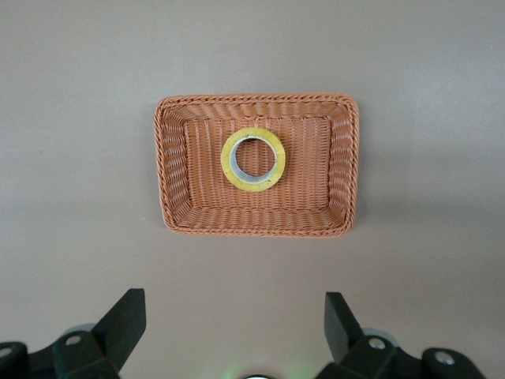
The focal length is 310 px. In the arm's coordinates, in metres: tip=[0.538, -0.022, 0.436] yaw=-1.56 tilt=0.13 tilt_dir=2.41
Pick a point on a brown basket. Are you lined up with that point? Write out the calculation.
Brown basket: pixel (311, 203)
Going straight down, the gripper lands at: (268, 187)
Error right in the image ≈ 0.080 m
Error up in the image ≈ -0.038 m
Image right, in the arm's axes = (cos(yaw), sin(yaw)) = (cos(-1.56), sin(-1.56)) = (0.011, -1.000)
Image up, in the arm's axes = (-sin(yaw), cos(yaw)) = (1.000, 0.011)
Move = error right * image right + error up * image up = 0.080 * (0.011, -1.000) + (-0.038) * (1.000, 0.011) = (-0.037, -0.080) m
New position = tip + move = (0.538, -0.022) + (-0.037, -0.080) = (0.501, -0.102) m
Length of the move = sqrt((-0.037)^2 + (-0.080)^2) = 0.088 m
Lined up (within 0.02 m)? 0.088 >= 0.02, so no
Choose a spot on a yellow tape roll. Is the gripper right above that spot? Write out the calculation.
Yellow tape roll: pixel (249, 183)
Going straight down, the gripper lands at: (268, 187)
Error right in the image ≈ -0.033 m
Error up in the image ≈ 0.008 m
Image right, in the arm's axes = (cos(yaw), sin(yaw)) = (cos(-1.56), sin(-1.56)) = (0.011, -1.000)
Image up, in the arm's axes = (-sin(yaw), cos(yaw)) = (1.000, 0.011)
Move = error right * image right + error up * image up = -0.033 * (0.011, -1.000) + 0.008 * (1.000, 0.011) = (0.008, 0.033) m
New position = tip + move = (0.538, -0.022) + (0.008, 0.033) = (0.546, 0.011) m
Length of the move = sqrt(0.008^2 + 0.033^2) = 0.034 m
Lined up (within 0.02 m)? 0.034 >= 0.02, so no
